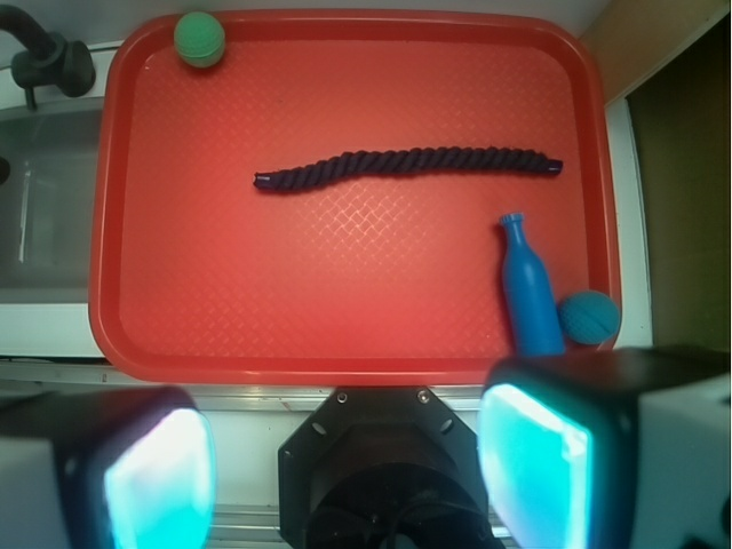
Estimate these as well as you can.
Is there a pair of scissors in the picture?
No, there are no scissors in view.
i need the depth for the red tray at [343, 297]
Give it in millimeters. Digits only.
298
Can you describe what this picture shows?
A gripper is held above a red tray beside a sink, with a dark twisted rope-like item, a blue bottle and two balls on the tray.
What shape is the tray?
Rectangular with rounded corners
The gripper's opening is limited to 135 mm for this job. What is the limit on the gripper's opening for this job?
The gripper's opening is limited to 135 mm.
